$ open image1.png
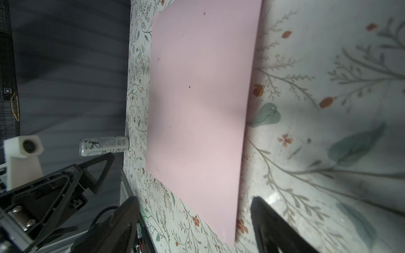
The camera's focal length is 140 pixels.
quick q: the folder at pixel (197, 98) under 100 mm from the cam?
Nope.
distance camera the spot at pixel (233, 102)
144 mm.
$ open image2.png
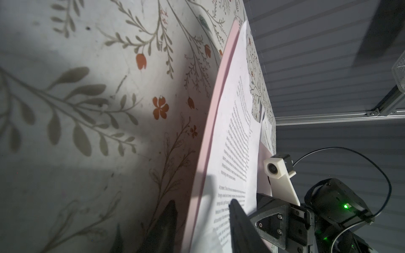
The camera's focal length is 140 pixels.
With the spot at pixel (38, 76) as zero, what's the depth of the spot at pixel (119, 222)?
23 mm.
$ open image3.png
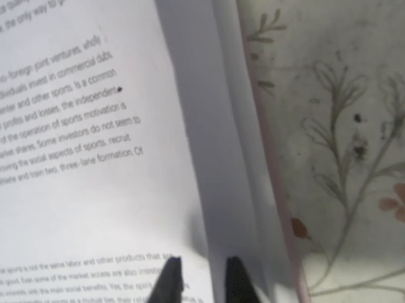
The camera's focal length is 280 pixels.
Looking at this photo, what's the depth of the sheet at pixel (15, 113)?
112 mm.
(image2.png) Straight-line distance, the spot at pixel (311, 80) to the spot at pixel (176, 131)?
669 mm.
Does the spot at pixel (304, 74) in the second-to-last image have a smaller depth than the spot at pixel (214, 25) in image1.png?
Nope.
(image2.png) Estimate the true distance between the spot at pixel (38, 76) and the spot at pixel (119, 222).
74 mm.
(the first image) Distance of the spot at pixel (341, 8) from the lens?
94 mm.
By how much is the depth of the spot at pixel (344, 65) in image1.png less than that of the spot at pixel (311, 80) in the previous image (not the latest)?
480 mm.
